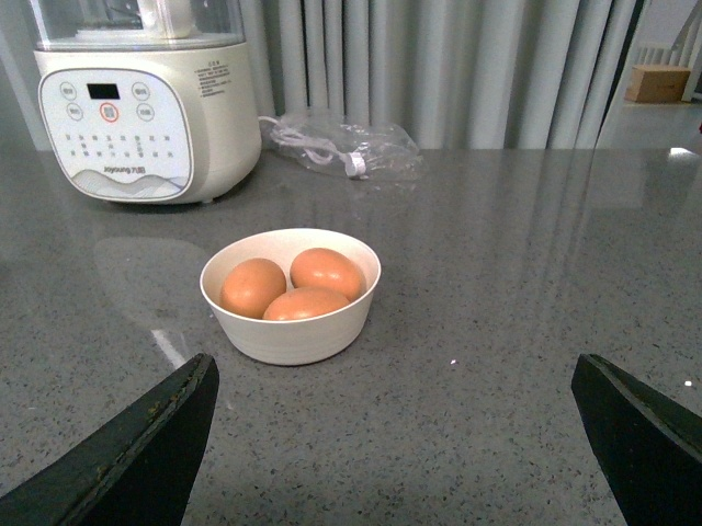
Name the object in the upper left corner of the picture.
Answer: A white kitchen appliance with a control panel
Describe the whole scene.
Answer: A white bowl holding brown eggs sits on a dark gray speckled surface, with dark gripper fingers reaching in from the lower corners. Behind it are a white kitchen appliance and a clear plastic bag with a white cable. A pale curtain hangs in the background, and a small brown box is visible at the upper right.
Please tell me the depth of point (682,243) as seen from the camera. [centimeters] Answer in JSON.
Answer: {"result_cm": 41.1}
What's the z-distance of the pale curtain at (439,66) from the camera in centimeters? Answer in JSON.
Answer: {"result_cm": 64.4}
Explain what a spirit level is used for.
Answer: A spirit level is used to check whether a surface is perfectly horizontal or vertical.
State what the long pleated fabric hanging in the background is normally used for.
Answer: It is a curtain, normally used to cover a window or block light and give privacy.
